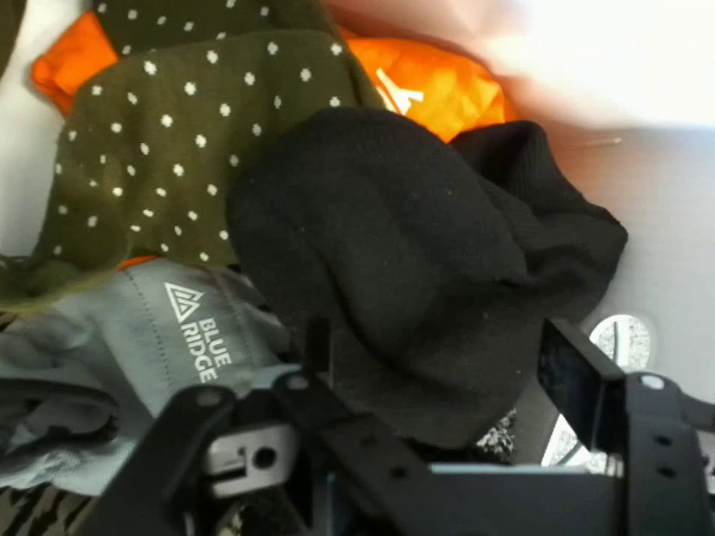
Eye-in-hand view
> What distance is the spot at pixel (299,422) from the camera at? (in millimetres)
Roughly 105 mm from the viewpoint.
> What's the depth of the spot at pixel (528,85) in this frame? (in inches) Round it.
About 9 in from the camera.
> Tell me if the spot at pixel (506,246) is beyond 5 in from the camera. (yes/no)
yes
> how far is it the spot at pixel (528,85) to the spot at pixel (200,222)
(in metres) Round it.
Close to 0.15 m.
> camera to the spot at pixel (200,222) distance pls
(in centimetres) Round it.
Estimated at 22 cm.
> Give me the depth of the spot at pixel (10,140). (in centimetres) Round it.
Around 23 cm.
